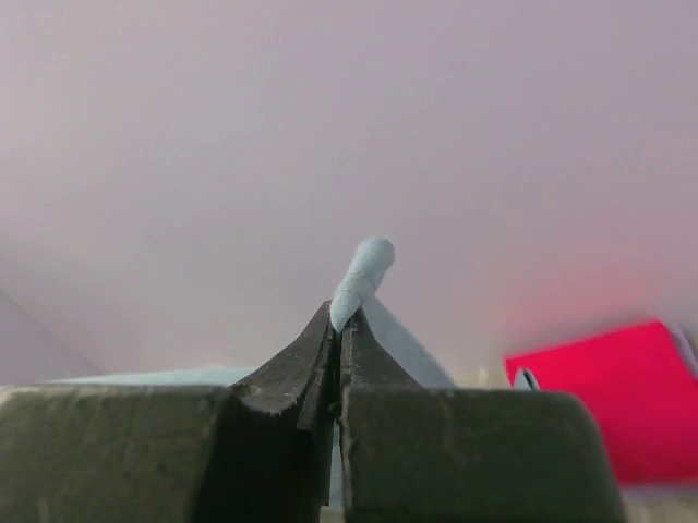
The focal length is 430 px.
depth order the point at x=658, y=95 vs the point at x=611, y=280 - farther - The point at x=611, y=280
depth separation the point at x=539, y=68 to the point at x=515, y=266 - 167 mm
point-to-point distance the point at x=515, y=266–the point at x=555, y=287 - 72 mm
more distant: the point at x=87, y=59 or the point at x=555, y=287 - The point at x=555, y=287
